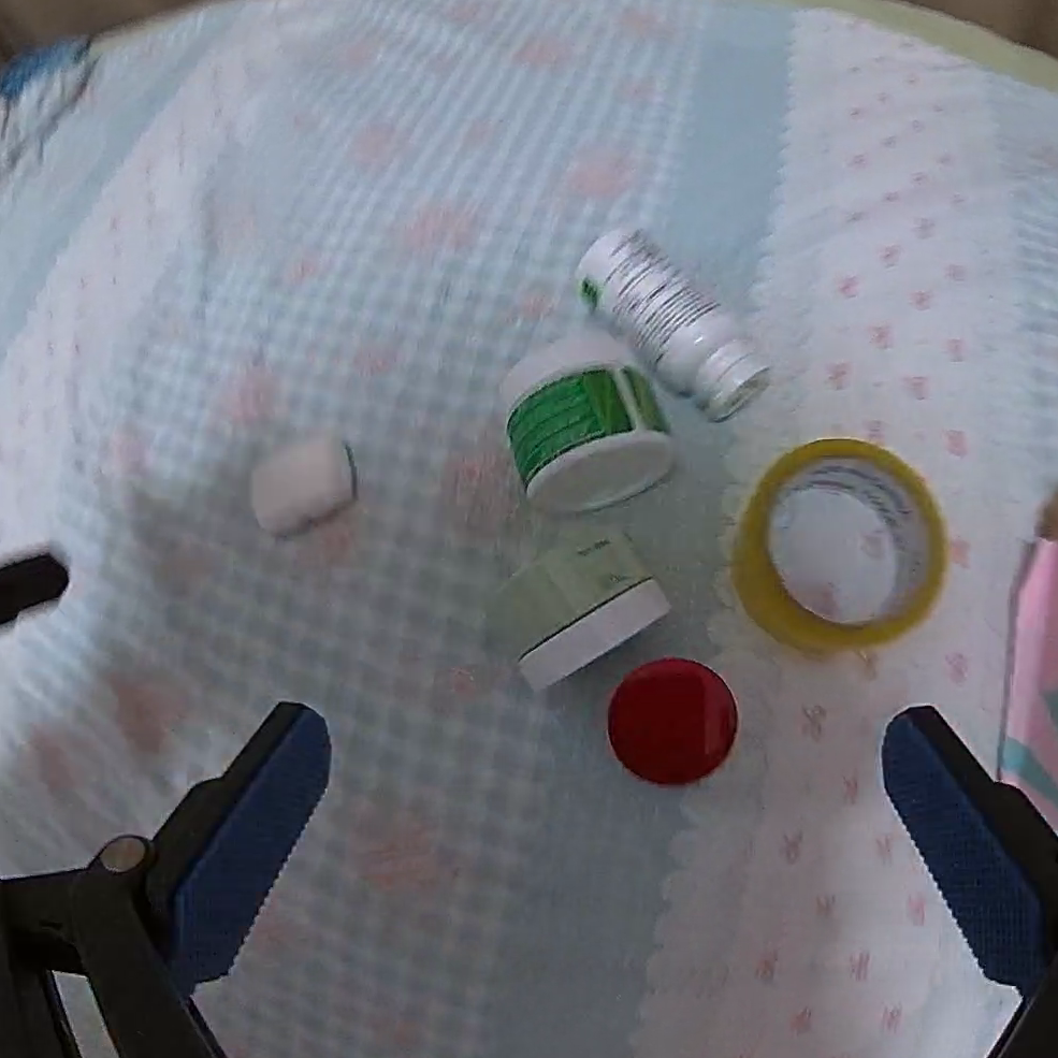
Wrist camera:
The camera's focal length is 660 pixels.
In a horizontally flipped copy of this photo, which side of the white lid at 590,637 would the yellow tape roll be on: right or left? left
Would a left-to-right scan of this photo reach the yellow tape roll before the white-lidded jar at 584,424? no
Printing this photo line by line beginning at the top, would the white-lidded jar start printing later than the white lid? no
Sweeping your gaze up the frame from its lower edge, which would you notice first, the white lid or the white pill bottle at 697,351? the white lid
